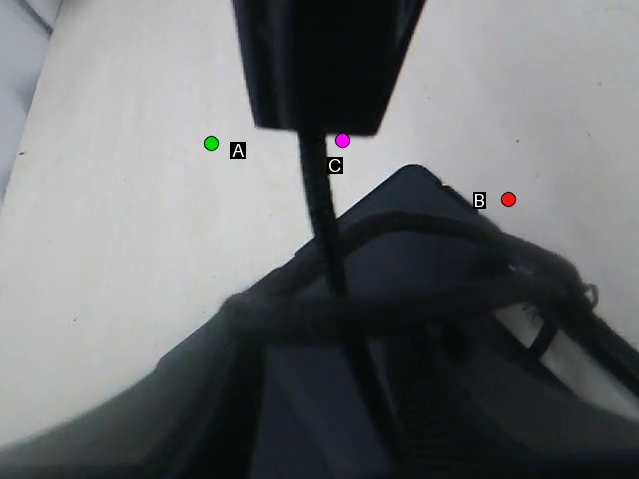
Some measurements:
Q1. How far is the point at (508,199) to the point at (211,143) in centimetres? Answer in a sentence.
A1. The estimated distance from the point at (211,143) to the point at (508,199) is 29.4 cm.

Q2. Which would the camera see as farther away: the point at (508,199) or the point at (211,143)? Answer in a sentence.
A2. Of the point at (508,199) and the point at (211,143), the more remote from the camera is the point at (211,143).

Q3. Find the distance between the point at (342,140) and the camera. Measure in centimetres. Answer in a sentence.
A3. In camera coordinates, the point at (342,140) has a depth of 43.6 cm.

